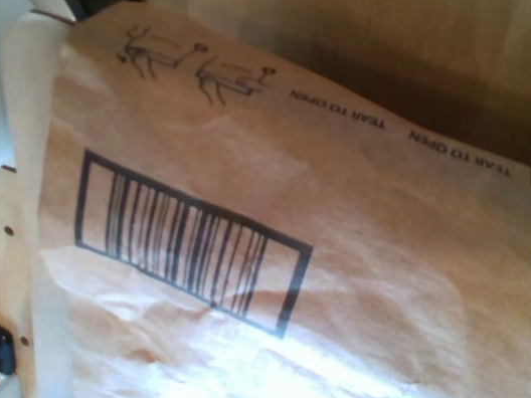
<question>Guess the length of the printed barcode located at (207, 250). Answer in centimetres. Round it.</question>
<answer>Roughly 8cm.</answer>
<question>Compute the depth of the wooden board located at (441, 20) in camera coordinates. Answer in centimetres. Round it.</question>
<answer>23cm or so.</answer>
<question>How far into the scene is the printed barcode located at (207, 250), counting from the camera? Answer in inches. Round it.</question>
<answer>Estimated at 7in.</answer>
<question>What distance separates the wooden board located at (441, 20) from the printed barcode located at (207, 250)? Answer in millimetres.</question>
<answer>About 123mm.</answer>
